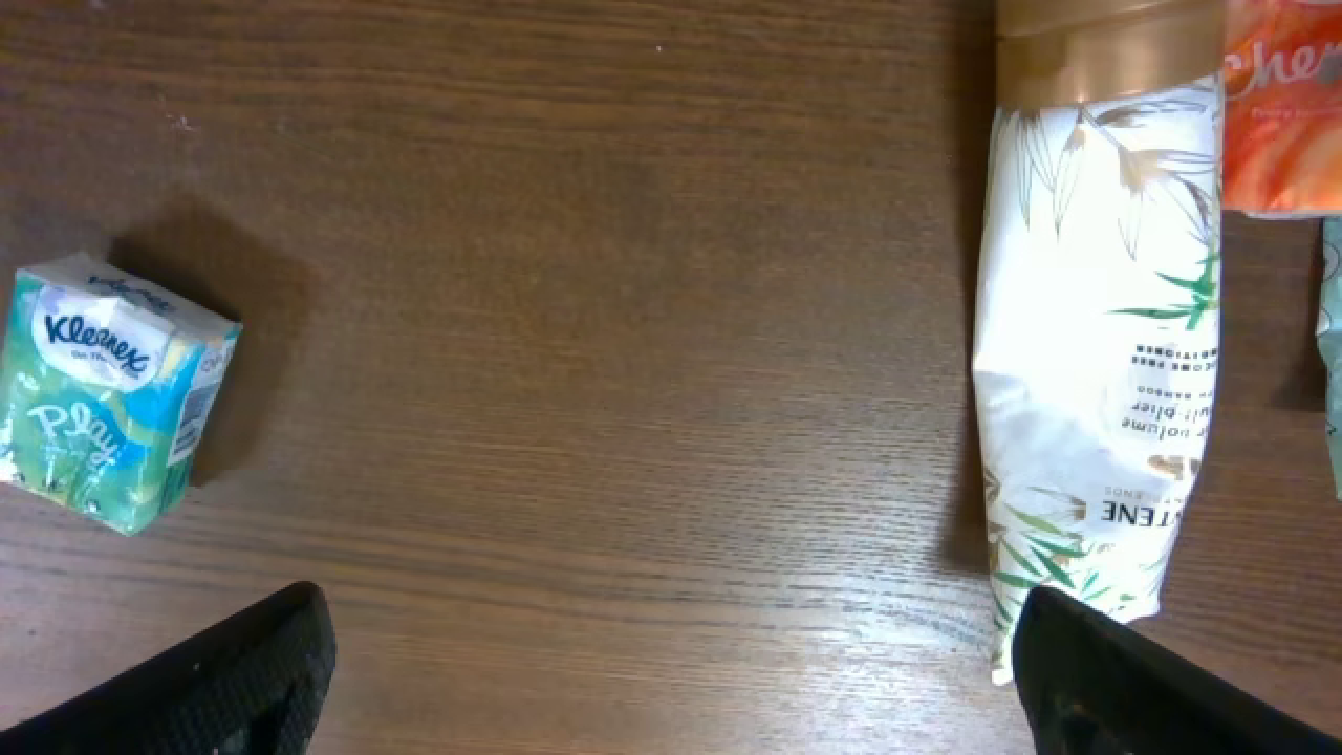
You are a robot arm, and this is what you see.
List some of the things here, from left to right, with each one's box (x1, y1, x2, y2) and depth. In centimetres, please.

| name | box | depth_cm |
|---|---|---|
| light green package | [0, 254, 241, 535] | 20.0 |
| orange plastic packet | [1225, 0, 1342, 216] | 18.7 |
| light green package | [1317, 216, 1342, 499] | 21.4 |

